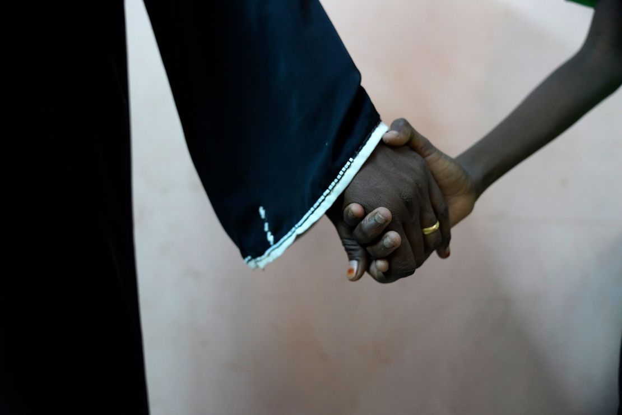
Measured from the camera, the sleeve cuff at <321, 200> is 0.717 m away.
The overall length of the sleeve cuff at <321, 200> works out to 0.190 m.
